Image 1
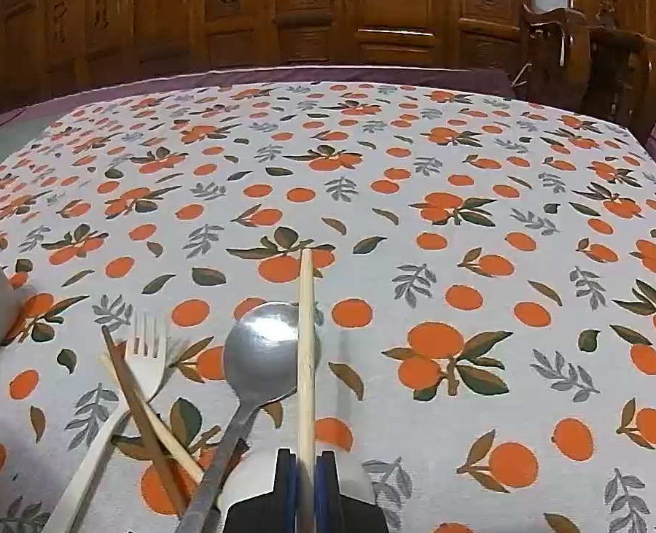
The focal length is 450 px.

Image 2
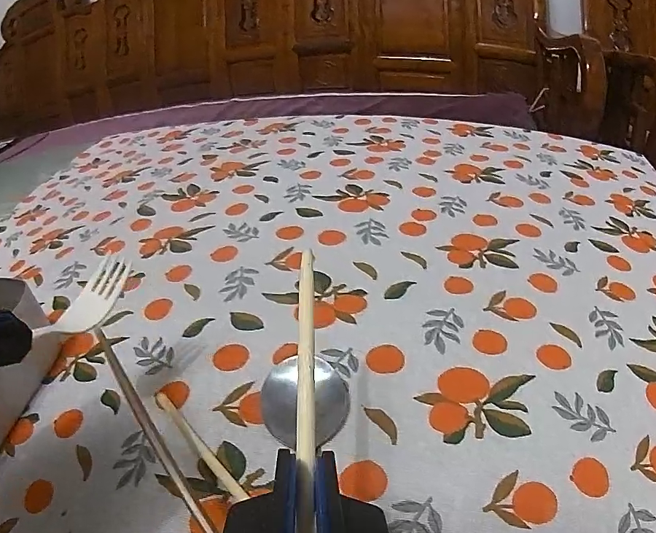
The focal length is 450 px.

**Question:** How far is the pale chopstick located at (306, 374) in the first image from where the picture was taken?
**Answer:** Around 5.5 inches.

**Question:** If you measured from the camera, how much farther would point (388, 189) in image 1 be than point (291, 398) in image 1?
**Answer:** About 5.5 inches further away.

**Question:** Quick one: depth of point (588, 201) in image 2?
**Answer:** About 14.9 inches.

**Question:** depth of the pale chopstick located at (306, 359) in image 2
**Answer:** 5.7 inches.

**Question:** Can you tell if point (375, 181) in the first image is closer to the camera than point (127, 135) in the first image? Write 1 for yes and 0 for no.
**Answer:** 1

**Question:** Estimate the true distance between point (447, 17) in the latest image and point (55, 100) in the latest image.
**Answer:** It's about 56.4 inches.

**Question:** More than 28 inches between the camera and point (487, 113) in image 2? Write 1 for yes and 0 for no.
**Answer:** 1

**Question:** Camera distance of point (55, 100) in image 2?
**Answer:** 57.9 inches from the camera.

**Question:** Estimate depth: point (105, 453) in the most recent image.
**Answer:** It's roughly 7.9 inches from the lens.

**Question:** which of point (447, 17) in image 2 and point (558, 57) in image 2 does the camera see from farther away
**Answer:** Point (447, 17) in image 2 is further away.

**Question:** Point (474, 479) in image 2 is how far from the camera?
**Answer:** Close to 6.9 inches.

